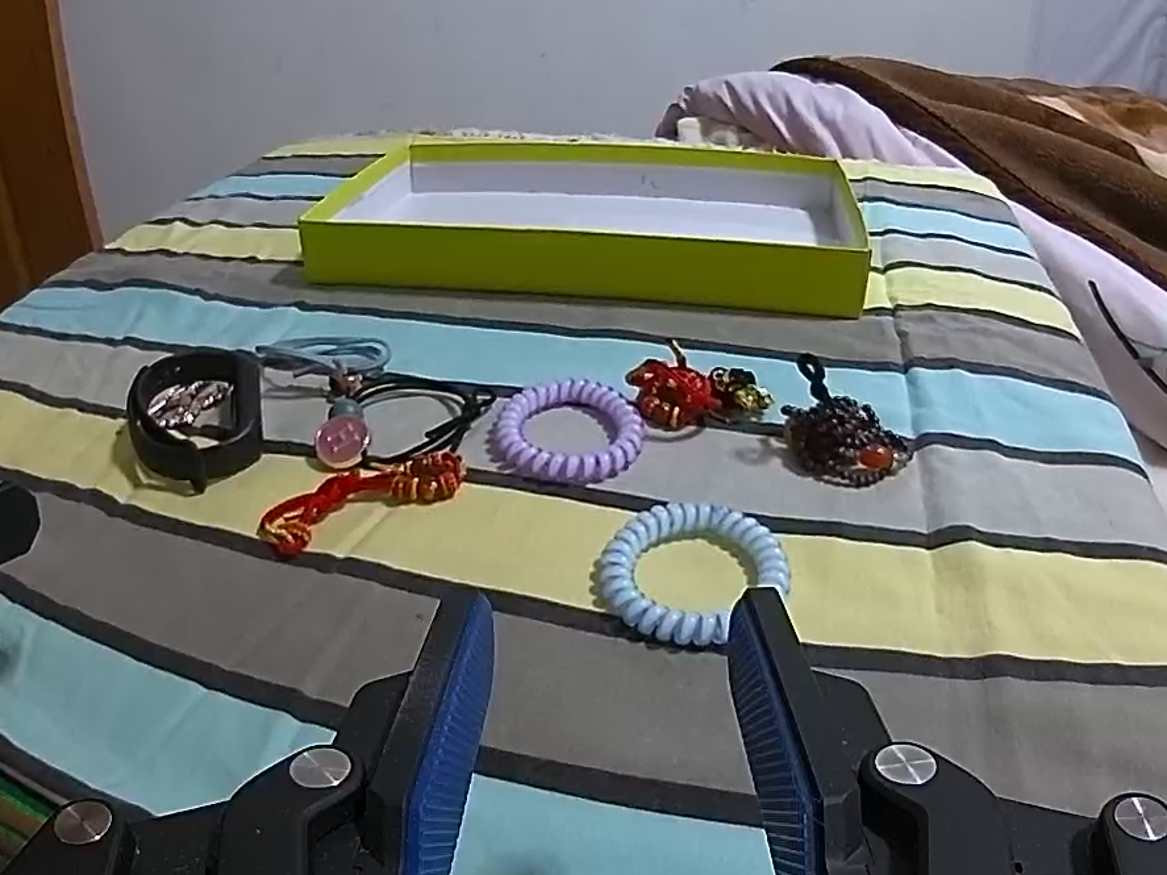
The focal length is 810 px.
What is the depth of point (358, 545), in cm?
23.8
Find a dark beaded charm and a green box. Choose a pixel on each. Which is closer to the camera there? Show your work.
Dark beaded charm: pixel (841, 444), depth ≈ 26.5 cm
Green box: pixel (701, 205), depth ≈ 47.8 cm
Compare the depths: 26.5 < 47.8
Closer to the camera: dark beaded charm
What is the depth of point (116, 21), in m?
1.129
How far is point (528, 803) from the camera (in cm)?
16.5
